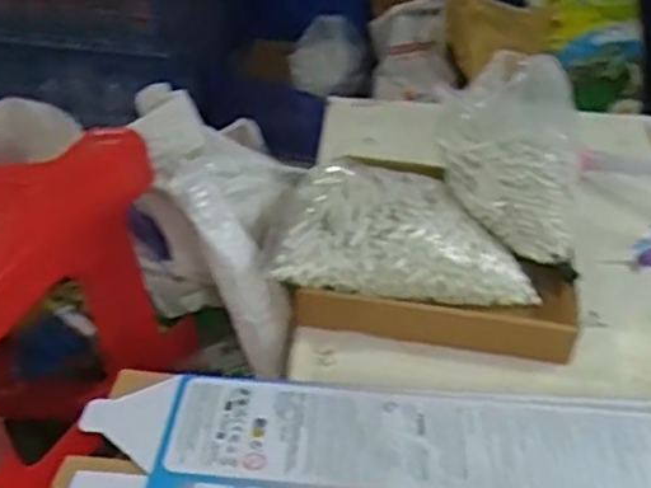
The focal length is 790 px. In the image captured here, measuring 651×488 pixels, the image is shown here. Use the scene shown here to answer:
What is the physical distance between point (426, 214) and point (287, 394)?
0.442 m

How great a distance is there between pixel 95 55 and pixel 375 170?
5.070 feet

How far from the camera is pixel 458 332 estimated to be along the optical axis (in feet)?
3.220

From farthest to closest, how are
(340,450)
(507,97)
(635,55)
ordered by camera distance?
(635,55) → (507,97) → (340,450)

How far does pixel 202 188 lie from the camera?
0.966m

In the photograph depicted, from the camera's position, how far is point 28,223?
1.081 meters

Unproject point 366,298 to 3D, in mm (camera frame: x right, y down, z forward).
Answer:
(51, 67, 988)

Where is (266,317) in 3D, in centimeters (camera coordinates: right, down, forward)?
(-7.4, 9.2, 99.6)

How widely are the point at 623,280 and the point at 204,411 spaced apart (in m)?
0.699

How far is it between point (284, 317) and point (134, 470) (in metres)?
0.421

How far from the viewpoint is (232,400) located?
2.144 ft

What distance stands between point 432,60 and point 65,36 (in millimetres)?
1265

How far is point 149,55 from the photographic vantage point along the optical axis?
2376 mm

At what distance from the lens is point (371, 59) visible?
2.886 meters

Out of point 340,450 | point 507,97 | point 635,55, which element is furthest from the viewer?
point 635,55

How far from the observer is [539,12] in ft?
8.866

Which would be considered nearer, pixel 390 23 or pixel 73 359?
pixel 73 359

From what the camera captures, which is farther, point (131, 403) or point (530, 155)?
point (530, 155)

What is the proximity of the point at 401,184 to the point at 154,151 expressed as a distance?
1.256 feet

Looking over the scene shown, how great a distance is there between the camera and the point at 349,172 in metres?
1.080

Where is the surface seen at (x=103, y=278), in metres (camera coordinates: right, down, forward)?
(-0.326, 0.051, 1.172)

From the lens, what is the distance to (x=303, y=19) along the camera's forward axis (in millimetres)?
2787

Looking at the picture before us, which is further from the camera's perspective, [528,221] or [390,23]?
[390,23]
